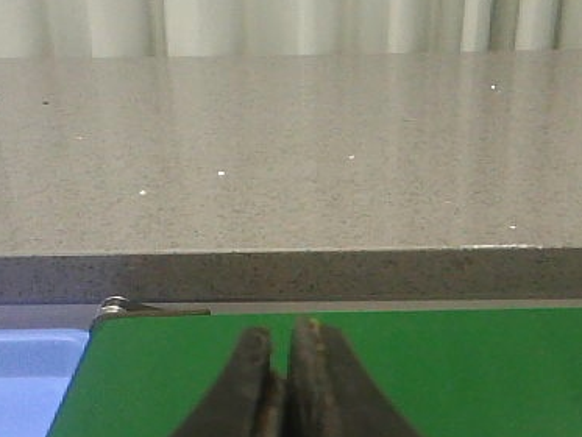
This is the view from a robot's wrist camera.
- camera range to the point at (297, 308): 570 mm.
- camera range to the point at (191, 428): 88 mm.
- camera range to the point at (546, 289): 560 mm.
- camera range to the point at (496, 423): 411 mm.
